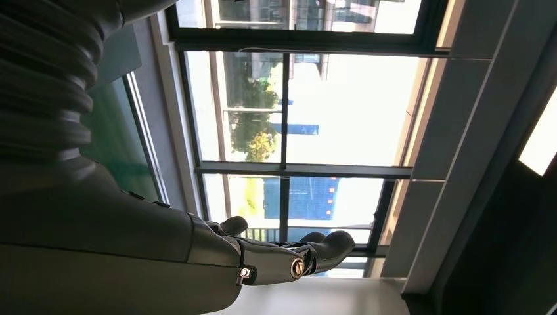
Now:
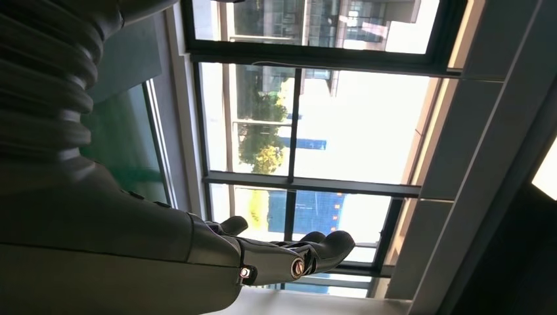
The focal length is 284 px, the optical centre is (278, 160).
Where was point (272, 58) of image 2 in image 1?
[259, 44]
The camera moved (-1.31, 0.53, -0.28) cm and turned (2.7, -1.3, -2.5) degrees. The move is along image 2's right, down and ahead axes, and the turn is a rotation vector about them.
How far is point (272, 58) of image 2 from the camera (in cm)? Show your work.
Same point in image 1: (259, 44)
Lens distortion: small
With the camera's turn undone = (259, 44) rotated by (-2.7, 1.3, 2.5) degrees = (270, 59)
Shift in x = 270 - 272 = -2 px, too small to triangulate
Depth by eye ≈ 287.6 cm
